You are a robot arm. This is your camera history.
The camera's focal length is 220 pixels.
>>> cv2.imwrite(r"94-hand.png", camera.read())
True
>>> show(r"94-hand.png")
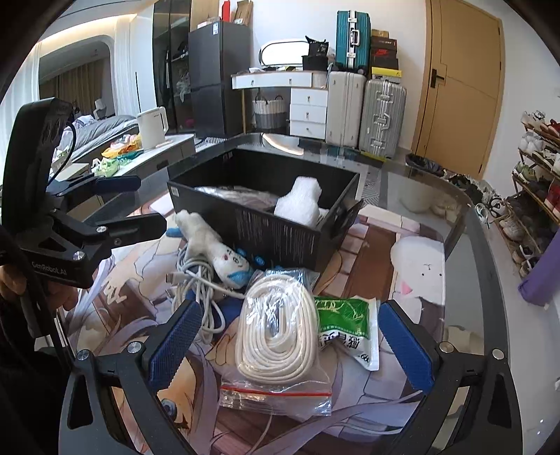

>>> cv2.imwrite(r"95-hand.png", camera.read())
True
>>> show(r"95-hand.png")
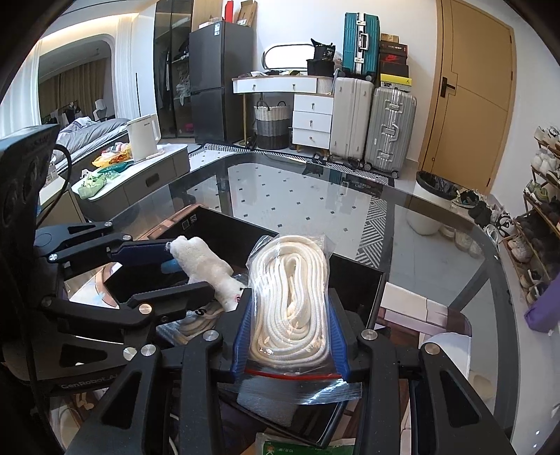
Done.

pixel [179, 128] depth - 2254 mm.
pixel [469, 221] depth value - 361 mm.
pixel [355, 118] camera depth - 1445 mm.
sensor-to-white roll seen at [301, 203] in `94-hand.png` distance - 199 mm.
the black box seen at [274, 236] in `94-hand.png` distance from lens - 164 mm.
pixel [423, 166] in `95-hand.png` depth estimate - 1835 mm.
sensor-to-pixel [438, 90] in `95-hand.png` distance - 1270 mm.
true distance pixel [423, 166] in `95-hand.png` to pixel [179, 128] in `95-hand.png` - 2973 mm.
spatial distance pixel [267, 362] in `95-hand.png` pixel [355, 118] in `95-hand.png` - 1785 mm.
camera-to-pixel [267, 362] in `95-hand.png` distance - 101 mm.
